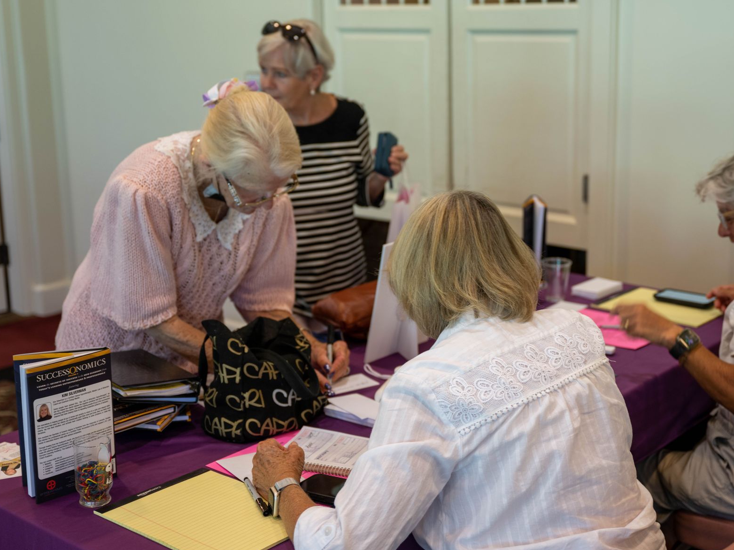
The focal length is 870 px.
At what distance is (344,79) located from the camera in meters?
3.95

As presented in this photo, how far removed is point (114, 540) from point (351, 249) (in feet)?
5.38

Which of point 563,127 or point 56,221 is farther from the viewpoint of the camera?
point 56,221

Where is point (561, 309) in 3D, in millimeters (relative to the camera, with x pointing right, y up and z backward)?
(348, -62, -1546)

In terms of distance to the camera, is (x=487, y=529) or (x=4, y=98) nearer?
(x=487, y=529)

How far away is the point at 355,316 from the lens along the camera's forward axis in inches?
93.6

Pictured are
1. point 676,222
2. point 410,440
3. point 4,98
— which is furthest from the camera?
point 4,98

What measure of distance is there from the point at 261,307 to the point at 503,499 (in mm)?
1187

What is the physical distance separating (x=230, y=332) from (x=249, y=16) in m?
2.66

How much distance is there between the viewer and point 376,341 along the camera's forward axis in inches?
89.6

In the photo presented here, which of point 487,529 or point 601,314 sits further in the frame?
point 601,314

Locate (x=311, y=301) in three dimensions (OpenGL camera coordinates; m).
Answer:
(-0.18, -0.09, -2.87)

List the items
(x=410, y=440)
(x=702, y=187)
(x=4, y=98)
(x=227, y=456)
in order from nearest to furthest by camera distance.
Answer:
1. (x=410, y=440)
2. (x=227, y=456)
3. (x=702, y=187)
4. (x=4, y=98)

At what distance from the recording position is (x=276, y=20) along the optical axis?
4.01 m

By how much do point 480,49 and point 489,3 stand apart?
7.0 inches

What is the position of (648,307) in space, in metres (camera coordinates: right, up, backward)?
(0.76, -0.09, -2.34)

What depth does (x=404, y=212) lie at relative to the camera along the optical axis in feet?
8.76

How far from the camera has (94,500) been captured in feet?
5.17

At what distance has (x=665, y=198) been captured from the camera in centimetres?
313

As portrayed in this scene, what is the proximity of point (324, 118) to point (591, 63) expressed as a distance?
3.45 feet

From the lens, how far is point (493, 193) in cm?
361

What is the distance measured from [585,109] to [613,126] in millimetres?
130

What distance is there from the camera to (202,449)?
180cm
